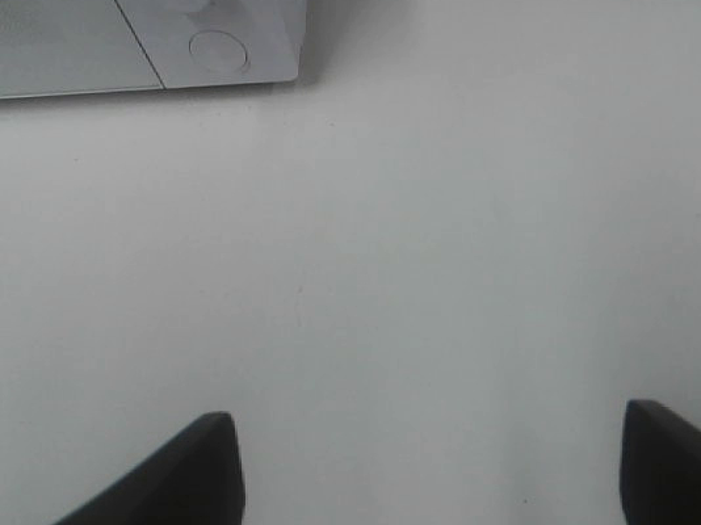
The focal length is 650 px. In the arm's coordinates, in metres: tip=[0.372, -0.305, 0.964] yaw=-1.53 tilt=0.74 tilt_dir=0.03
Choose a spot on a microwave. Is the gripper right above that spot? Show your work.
Microwave: at (68, 42)
Spot straight below the gripper: (403, 511)
Offset right in the image ≈ -0.212 m
Offset up in the image ≈ 0.279 m
Image right, in the arm's axes = (cos(yaw), sin(yaw)) = (cos(-1.53), sin(-1.53)) = (0.041, -0.999)
Image up, in the arm's axes = (-sin(yaw), cos(yaw)) = (0.999, 0.041)
Move = offset right × image right + offset up × image up = -0.212 × (0.041, -0.999) + 0.279 × (0.999, 0.041) = (0.270, 0.223) m
Goal = tip + move = (0.372, -0.305) + (0.270, 0.223) = (0.642, -0.082) m
Length of the move = √(0.270² + 0.223²) = 0.350 m
Lined up (within 0.02 m)? 0.350 ≥ 0.02, so no
